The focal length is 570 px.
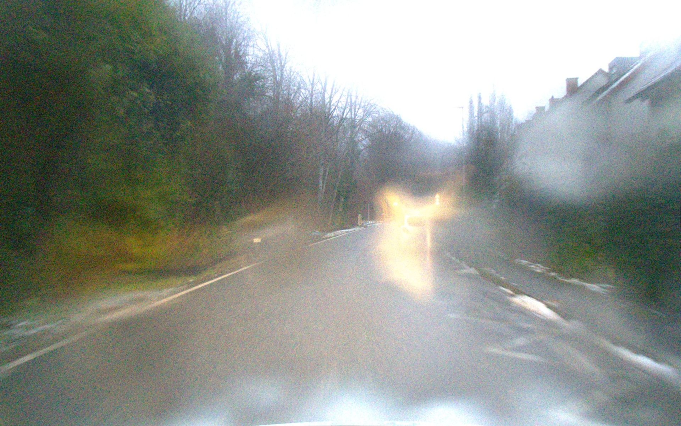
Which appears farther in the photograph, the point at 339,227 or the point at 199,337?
the point at 339,227

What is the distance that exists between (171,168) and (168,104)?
216 centimetres

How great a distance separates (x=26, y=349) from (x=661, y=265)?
830 centimetres

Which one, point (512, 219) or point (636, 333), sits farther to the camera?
point (512, 219)

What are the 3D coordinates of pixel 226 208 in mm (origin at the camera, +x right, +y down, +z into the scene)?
(-4794, -38, 22908)

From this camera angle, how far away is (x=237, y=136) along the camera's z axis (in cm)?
2412

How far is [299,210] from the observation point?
4361 cm

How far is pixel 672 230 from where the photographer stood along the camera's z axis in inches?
319

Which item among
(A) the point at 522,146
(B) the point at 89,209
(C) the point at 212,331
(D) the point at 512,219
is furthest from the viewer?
(A) the point at 522,146

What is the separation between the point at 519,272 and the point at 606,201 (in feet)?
13.6

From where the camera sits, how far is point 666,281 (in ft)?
27.0

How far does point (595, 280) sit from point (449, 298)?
3.35 meters

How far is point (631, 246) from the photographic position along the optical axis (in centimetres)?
891

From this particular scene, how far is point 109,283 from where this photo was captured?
11623 millimetres

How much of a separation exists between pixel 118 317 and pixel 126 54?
503 centimetres

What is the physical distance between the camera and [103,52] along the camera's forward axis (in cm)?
1068

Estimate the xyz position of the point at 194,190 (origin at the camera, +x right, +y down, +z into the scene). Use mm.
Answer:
(-4653, -573, 17599)

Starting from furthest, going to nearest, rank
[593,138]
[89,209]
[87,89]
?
[593,138]
[89,209]
[87,89]

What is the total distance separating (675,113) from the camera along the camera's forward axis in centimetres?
1581

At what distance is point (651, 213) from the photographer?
8.31 metres

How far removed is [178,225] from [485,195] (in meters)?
20.8

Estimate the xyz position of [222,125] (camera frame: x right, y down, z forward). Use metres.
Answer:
(-4.36, -2.84, 20.19)

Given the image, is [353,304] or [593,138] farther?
[593,138]
